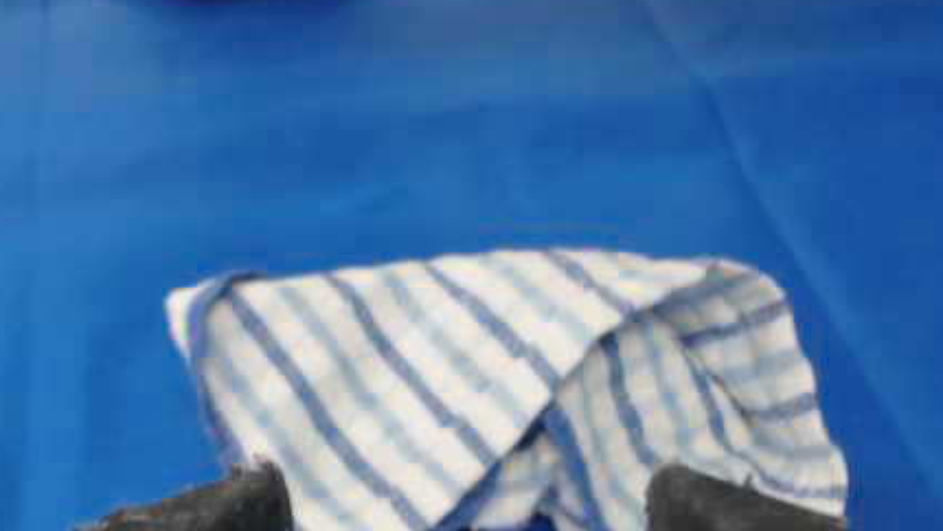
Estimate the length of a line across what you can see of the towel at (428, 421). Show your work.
True size ≈ 17.9 cm
Opposite edges: (203, 404), (841, 454)
Size in the image = √((841 − 203)² + (454 − 404)²) = 640 px
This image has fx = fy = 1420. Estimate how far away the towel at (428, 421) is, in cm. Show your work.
Depth = focal length × true size / size in the image = 1420 × 17.9 / 640 = 39.7 cm
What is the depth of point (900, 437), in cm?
43.6
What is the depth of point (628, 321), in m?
0.378
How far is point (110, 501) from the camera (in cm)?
42.6
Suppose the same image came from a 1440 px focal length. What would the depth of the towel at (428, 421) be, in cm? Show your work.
Depth = focal length × true size / size in the image = 1440 × 17.9 / 640 = 40.3 cm
